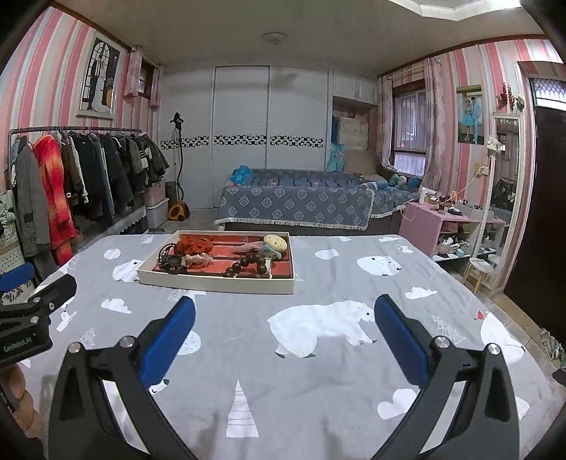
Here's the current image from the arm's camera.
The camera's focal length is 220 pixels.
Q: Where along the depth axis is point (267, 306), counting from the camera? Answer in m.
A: 0.37
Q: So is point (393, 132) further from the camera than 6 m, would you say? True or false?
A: False
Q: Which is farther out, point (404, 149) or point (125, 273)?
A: point (404, 149)
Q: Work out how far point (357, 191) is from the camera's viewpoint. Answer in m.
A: 1.79
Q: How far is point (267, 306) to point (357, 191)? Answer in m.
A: 1.65
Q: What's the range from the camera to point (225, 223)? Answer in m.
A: 1.71
